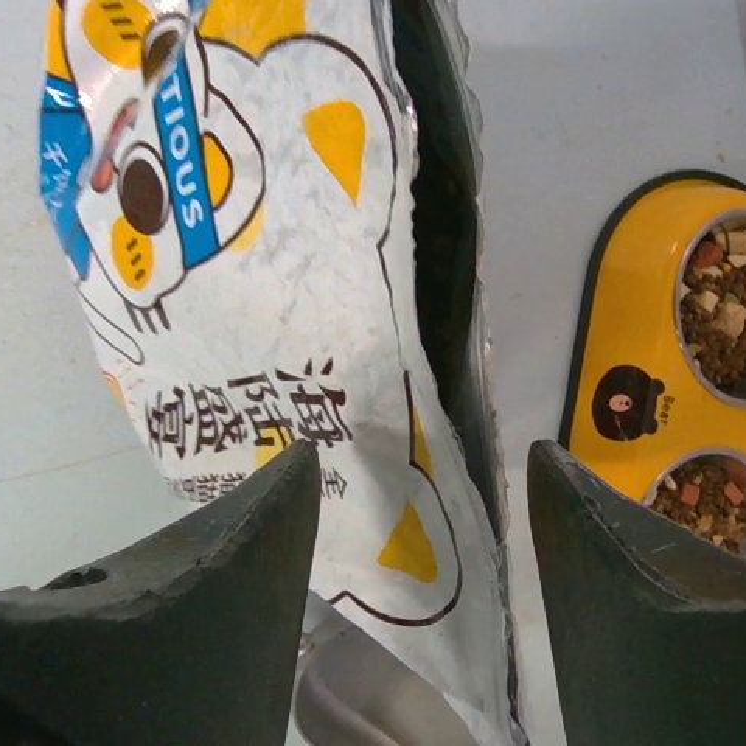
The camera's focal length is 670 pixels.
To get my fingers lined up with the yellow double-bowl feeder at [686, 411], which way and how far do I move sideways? Right by 0.177 m
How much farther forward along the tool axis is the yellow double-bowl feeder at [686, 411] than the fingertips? ~0.184 m
